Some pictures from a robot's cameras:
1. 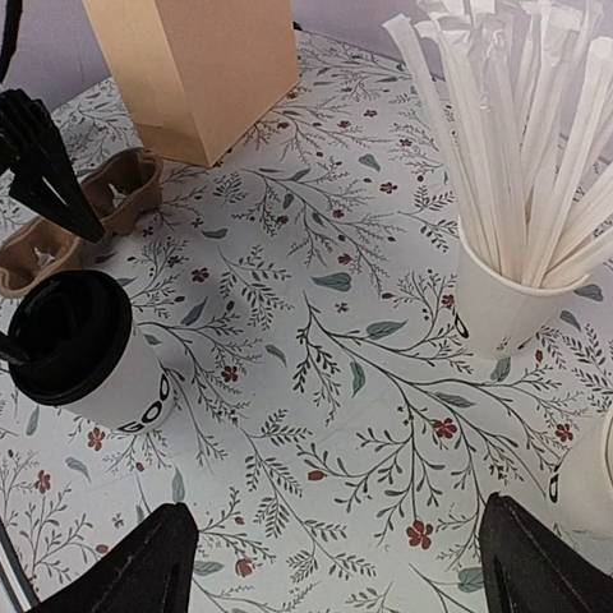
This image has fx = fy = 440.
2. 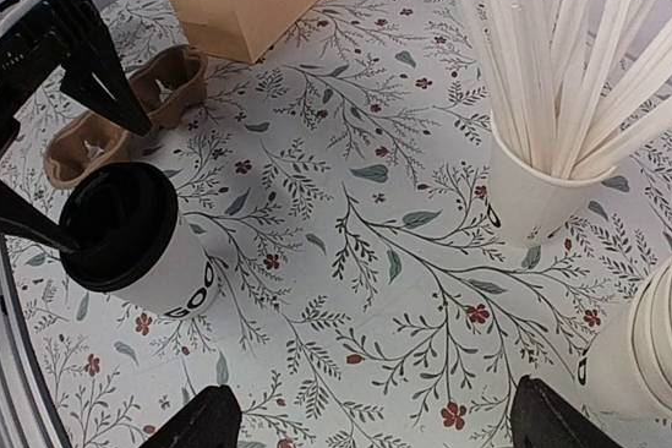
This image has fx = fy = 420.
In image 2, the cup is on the right.
